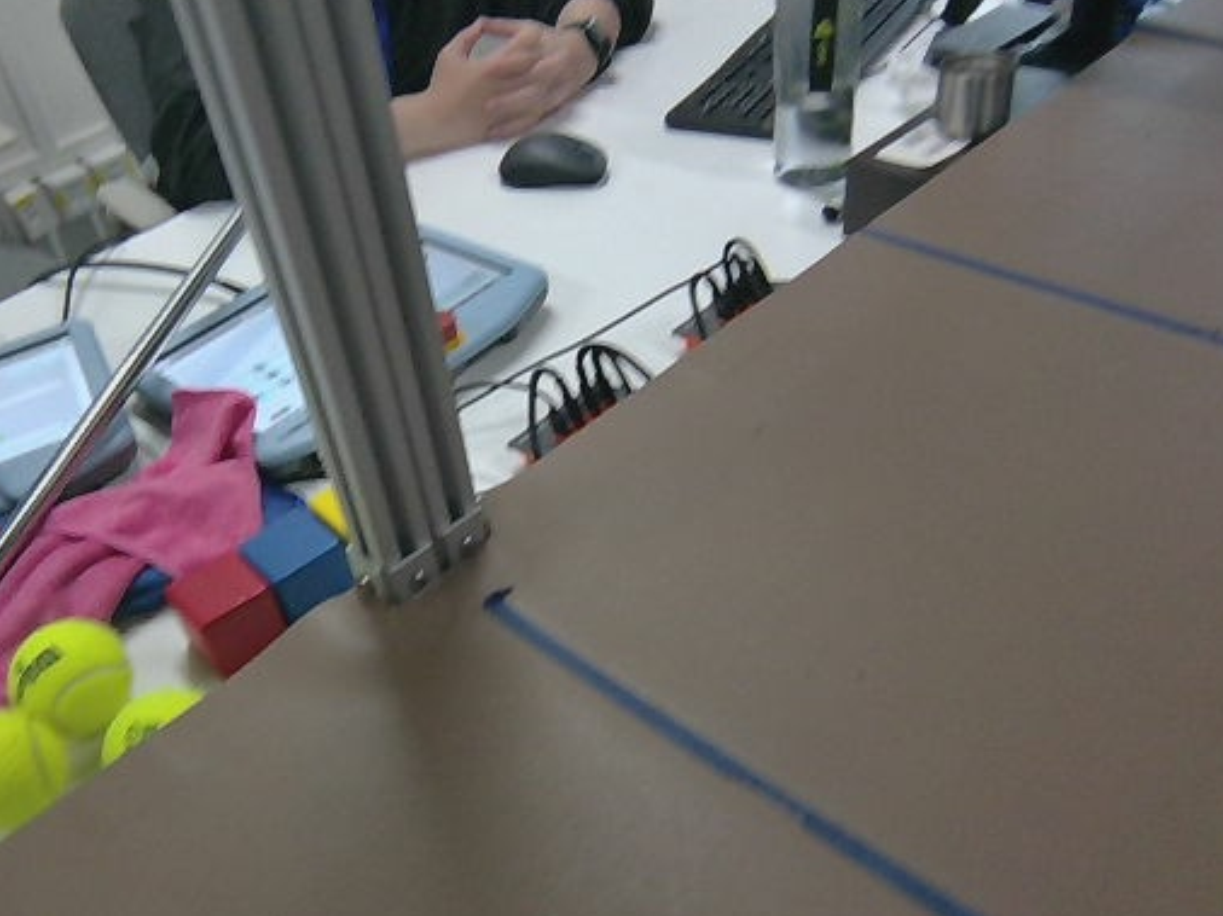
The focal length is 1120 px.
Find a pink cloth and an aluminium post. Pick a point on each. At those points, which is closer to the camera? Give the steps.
Pink cloth: pixel (119, 537), depth ≈ 71.7 cm
Aluminium post: pixel (325, 259), depth ≈ 43.7 cm
Depths: 43.7 < 71.7
Answer: aluminium post
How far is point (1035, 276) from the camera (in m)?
0.671
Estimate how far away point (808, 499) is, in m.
0.558
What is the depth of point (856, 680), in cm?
47.3
